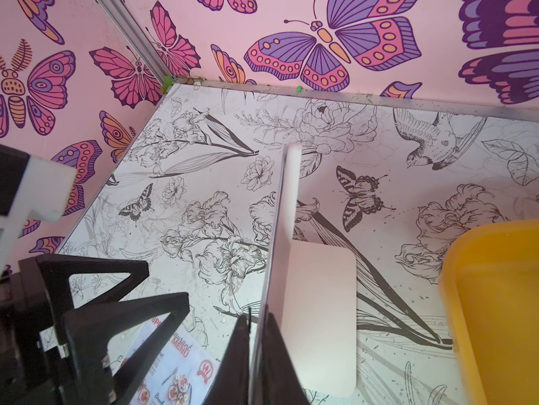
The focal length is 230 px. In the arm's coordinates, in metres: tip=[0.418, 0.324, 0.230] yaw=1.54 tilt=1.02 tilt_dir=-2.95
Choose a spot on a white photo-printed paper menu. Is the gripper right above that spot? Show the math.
White photo-printed paper menu: pixel (177, 383)
Where the gripper would land: (315, 336)
Error right in the picture ≈ -0.187 m
Error up in the picture ≈ -0.053 m
Picture right, in the arm's axes = (cos(yaw), sin(yaw)) = (cos(1.54), sin(1.54)) = (0.031, 1.000)
Picture up, in the arm's axes = (-sin(yaw), cos(yaw)) = (-1.000, 0.031)
Move = error right * picture right + error up * picture up = -0.187 * (0.031, 1.000) + (-0.053) * (-1.000, 0.031) = (0.047, -0.189) m
Goal = tip + move = (0.418, 0.324) + (0.047, -0.189) = (0.465, 0.135) m
Length of the move = sqrt(0.047^2 + (-0.189)^2) = 0.195 m
Lined up (within 0.02 m)? 0.195 >= 0.02, so no
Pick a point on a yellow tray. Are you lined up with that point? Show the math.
Yellow tray: pixel (512, 273)
Where the gripper would land: (315, 336)
Error right in the picture ≈ 0.201 m
Error up in the picture ≈ 0.052 m
Picture right, in the arm's axes = (cos(yaw), sin(yaw)) = (cos(1.54), sin(1.54)) = (0.031, 1.000)
Picture up, in the arm's axes = (-sin(yaw), cos(yaw)) = (-1.000, 0.031)
Move = error right * picture right + error up * picture up = 0.201 * (0.031, 1.000) + 0.052 * (-1.000, 0.031) = (-0.046, 0.203) m
Goal = tip + move = (0.418, 0.324) + (-0.046, 0.203) = (0.372, 0.527) m
Length of the move = sqrt((-0.046)^2 + 0.203^2) = 0.208 m
Lined up (within 0.02 m)? 0.208 >= 0.02, so no
